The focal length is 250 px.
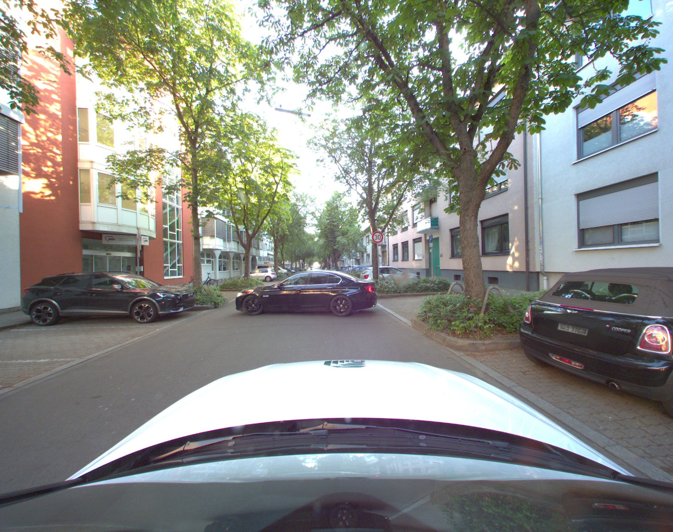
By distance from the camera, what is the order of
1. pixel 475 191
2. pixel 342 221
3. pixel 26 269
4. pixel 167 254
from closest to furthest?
1. pixel 475 191
2. pixel 26 269
3. pixel 167 254
4. pixel 342 221

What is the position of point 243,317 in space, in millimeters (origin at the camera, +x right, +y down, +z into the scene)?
(-3061, 1626, 7853)

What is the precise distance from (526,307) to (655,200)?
264 inches

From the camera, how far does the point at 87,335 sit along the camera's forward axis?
625 cm

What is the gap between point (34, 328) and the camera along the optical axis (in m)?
7.08

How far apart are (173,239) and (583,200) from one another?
26.8 metres

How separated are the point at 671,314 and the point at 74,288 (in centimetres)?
1226

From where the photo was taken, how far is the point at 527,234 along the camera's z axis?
10.6m

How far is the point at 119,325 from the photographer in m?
7.32

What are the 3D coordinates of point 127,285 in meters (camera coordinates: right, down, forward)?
(-6.64, 0.63, 7.81)

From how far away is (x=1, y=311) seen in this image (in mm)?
8581

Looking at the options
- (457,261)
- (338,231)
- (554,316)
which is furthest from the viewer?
(338,231)

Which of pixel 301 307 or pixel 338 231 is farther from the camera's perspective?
pixel 338 231

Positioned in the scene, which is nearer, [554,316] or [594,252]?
[554,316]

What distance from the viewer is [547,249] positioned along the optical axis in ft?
32.3

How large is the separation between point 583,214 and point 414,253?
15.2m

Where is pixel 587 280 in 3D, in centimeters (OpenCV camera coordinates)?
(312, 20, 319)

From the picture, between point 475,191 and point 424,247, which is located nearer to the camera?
point 475,191

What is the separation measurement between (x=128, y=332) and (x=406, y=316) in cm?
749

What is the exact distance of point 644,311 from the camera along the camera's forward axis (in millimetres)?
2527

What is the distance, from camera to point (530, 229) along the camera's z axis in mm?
10619

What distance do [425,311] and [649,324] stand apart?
3.90 metres

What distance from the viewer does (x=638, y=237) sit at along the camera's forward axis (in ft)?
23.8
